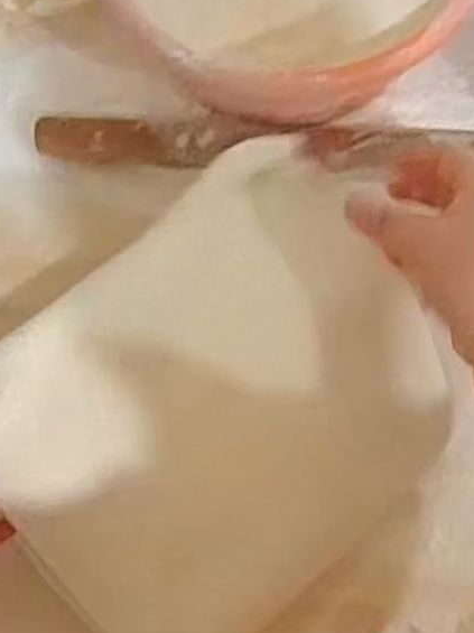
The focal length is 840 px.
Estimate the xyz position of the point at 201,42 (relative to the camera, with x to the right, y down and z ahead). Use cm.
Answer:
(-2.6, -19.7, 67.4)

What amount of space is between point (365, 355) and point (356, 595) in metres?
0.154

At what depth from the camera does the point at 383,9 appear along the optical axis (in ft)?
2.217

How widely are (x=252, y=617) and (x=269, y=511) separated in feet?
0.226

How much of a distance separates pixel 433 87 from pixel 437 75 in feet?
0.039

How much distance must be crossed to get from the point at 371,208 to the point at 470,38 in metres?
0.298

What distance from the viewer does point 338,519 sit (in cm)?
52.2

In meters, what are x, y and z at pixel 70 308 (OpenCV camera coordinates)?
(-0.095, -0.002, 0.491)

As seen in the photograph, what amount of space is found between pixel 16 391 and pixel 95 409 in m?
0.045

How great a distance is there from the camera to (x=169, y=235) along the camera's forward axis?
0.521 metres

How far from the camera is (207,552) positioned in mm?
502

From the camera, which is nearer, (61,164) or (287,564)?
(287,564)

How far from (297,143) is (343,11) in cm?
16.3

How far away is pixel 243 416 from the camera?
0.516 metres

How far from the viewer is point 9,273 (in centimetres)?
63.8

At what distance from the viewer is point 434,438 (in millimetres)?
530

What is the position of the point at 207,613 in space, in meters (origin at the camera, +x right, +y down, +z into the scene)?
(-0.018, 0.185, 0.501)

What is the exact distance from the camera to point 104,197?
2.145 ft

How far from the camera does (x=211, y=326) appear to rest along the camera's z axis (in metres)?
0.512
